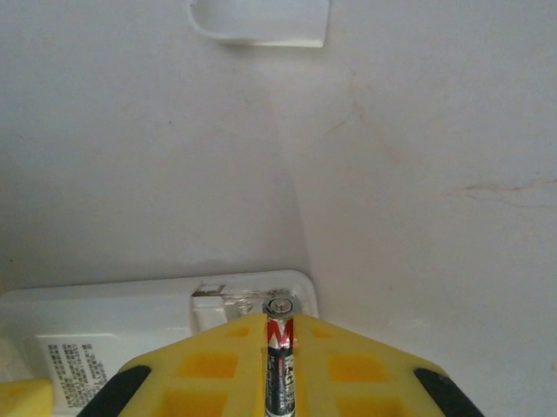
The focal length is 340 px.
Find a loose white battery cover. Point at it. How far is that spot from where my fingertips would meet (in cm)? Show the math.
Where the fingertips would meet: pixel (281, 330), depth ≈ 9.4 cm
Loose white battery cover: pixel (259, 21), depth ≈ 9.6 cm
Forward = object depth − fingertip depth = 9.6 − 9.4 = 0.2 cm
Right of the fingertips ≈ -0.6 cm
Down from the fingertips ≈ -8.7 cm
Total distance = √(forward² + right² + down²) = √(0.2² + (-0.6)² + (-8.7)²) = 8.7 cm
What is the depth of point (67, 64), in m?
0.112
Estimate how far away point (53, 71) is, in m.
0.114
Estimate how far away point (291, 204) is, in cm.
10.6
